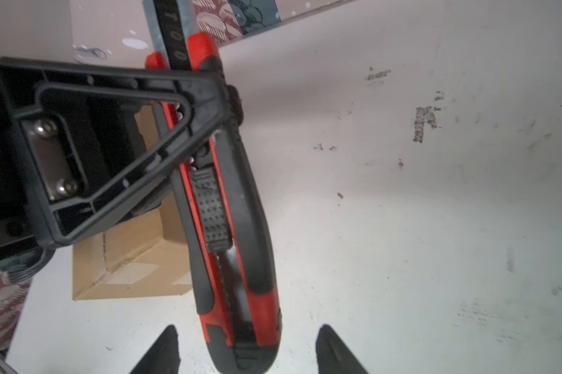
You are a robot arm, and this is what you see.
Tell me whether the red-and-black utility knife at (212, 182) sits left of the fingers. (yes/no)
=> yes
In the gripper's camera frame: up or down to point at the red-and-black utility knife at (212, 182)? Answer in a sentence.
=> Go up to aim at the red-and-black utility knife at (212, 182).
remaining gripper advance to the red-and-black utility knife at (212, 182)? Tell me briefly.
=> Around 1.0 inches forward.
